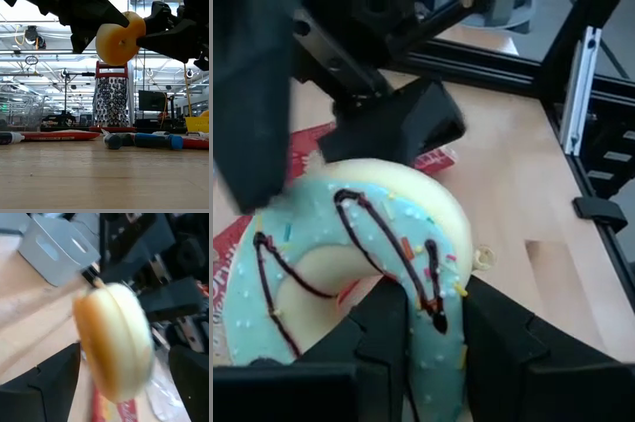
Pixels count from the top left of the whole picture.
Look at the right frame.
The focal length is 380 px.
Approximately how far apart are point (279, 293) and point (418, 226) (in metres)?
0.041

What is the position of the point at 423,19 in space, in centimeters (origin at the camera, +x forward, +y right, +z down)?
(45.6, -0.2, -22.9)

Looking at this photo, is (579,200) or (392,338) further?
(579,200)

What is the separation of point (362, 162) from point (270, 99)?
26mm

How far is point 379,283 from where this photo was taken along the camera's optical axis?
0.094 metres

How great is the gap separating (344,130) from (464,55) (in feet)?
1.344

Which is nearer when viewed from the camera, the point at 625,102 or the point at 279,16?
the point at 279,16

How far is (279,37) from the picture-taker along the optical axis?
0.086m

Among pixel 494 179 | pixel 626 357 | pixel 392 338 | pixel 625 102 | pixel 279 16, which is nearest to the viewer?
pixel 392 338

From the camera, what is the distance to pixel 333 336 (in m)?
0.065

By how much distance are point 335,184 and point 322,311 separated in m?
0.034

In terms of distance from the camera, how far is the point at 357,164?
9.3cm

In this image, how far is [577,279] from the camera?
348mm

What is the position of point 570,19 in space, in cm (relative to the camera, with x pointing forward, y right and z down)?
(46.7, 17.2, -22.7)

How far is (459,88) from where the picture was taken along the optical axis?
49.6 centimetres

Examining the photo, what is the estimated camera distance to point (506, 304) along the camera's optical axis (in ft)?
0.268

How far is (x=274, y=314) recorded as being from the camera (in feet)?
0.308
